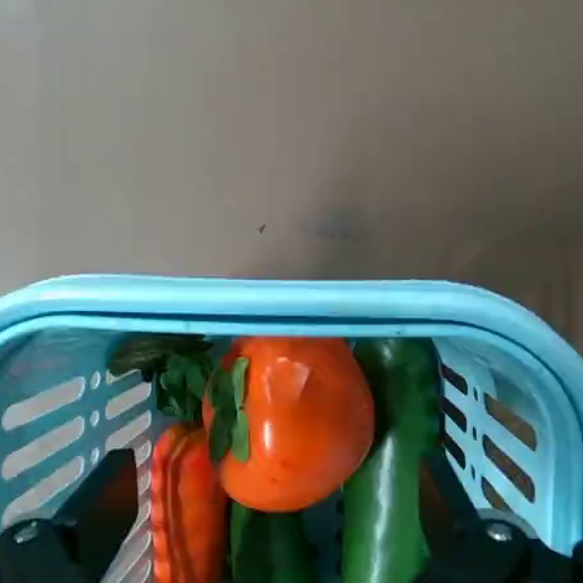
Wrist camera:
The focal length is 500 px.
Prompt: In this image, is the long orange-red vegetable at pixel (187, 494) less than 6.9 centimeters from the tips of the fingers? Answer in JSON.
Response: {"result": false}

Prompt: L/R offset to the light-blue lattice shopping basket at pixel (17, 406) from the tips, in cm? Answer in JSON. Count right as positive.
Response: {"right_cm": -9.5}

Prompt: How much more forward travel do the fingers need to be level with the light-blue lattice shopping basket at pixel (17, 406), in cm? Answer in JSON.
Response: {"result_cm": 2.2}

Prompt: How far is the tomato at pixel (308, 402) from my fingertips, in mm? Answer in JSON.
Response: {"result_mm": 51}

